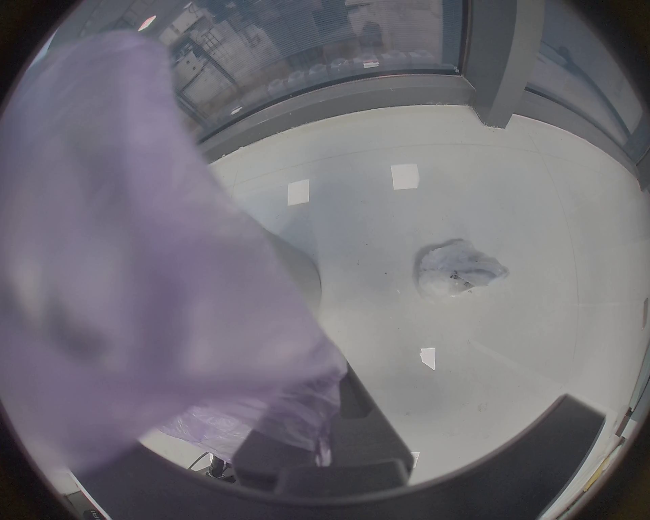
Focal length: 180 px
**Question:** distance camera pixel <354, 364>
A rough figure will do.
**Answer:** 27cm

**Question:** distance camera pixel <385, 410>
A rough figure will do.
**Answer:** 24cm

**Question:** distance camera pixel <318, 287>
A rough figure will do.
**Answer:** 29cm

